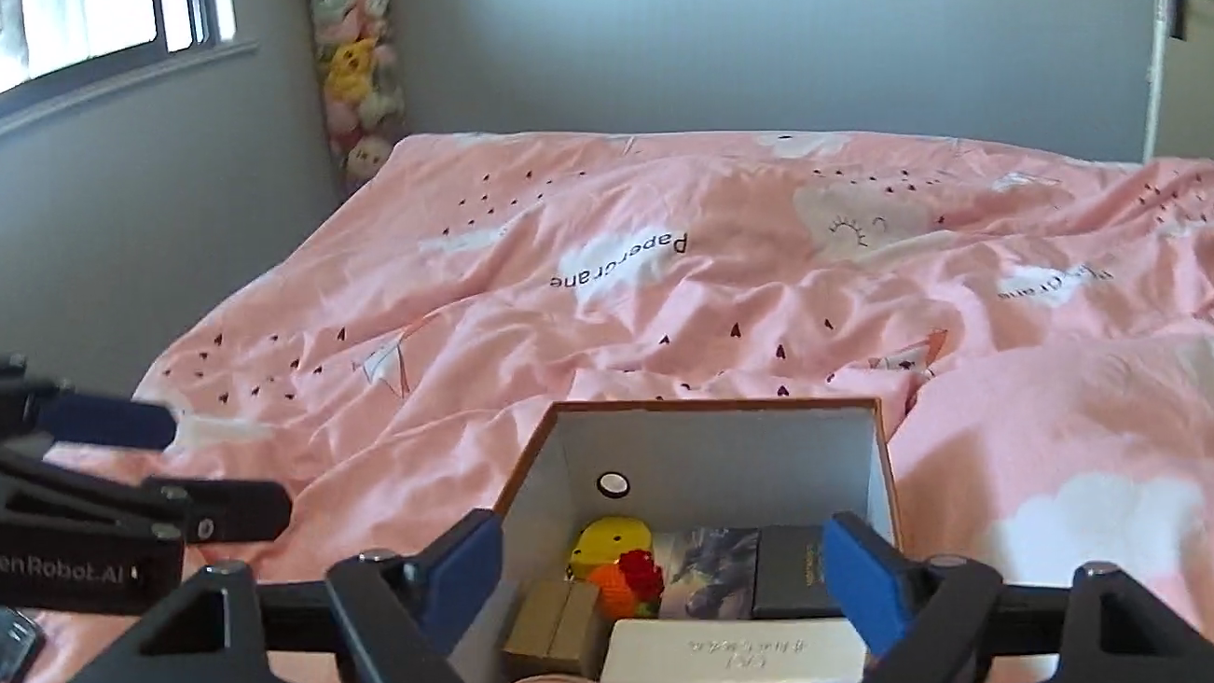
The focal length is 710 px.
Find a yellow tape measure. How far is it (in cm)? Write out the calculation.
Location: (608, 546)
Edges: (567, 559), (646, 525)
Span in pixels = sqrt((646 - 567)^2 + (559 - 525)^2) = 86 px
Real span: about 5.9 cm
Depth = focal length * real span / span in pixels = 710 * 5.9 / 86 = 48.7 cm
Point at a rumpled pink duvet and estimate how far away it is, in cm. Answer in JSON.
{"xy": [724, 308], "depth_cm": 67.9}
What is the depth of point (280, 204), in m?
1.82
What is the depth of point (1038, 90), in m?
1.82
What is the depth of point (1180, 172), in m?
0.92
